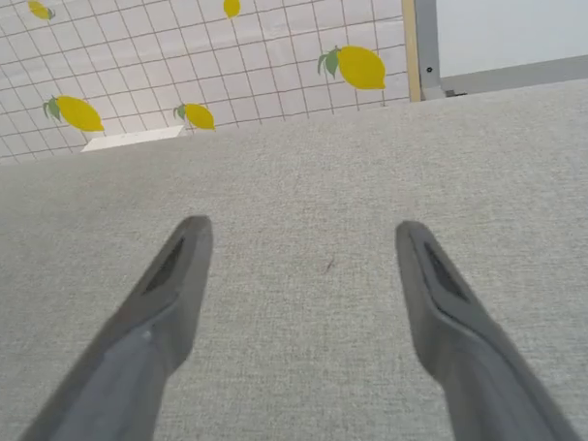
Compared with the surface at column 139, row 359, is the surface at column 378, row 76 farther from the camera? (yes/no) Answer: yes
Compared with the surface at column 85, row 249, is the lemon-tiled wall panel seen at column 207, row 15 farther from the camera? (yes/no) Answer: yes
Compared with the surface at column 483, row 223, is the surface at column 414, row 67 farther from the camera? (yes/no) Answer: yes
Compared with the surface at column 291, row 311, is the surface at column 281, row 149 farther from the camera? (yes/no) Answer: yes
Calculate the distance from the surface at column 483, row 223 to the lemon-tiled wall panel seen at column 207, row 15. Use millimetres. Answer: Best guess: 716 mm.
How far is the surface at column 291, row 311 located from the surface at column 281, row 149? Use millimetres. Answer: Roughly 159 mm.
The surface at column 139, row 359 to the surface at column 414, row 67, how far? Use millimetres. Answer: ~834 mm
